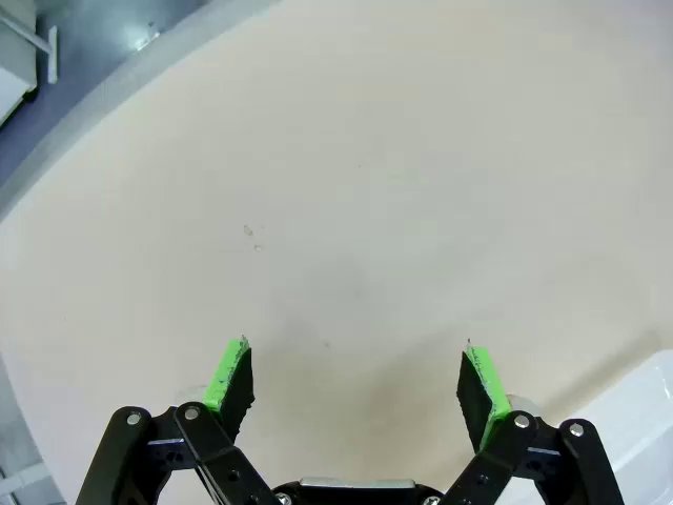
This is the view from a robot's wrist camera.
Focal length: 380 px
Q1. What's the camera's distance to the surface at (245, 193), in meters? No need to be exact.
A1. Its depth is about 0.26 m.

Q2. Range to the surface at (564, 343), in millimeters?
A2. I'd say 217 mm.

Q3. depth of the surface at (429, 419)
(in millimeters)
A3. The camera is 226 mm from the surface at (429, 419).

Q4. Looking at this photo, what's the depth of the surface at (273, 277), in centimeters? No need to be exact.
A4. I'd say 25 cm.

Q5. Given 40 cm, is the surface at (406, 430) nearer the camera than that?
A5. Yes.

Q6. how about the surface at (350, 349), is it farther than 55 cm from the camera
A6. No.

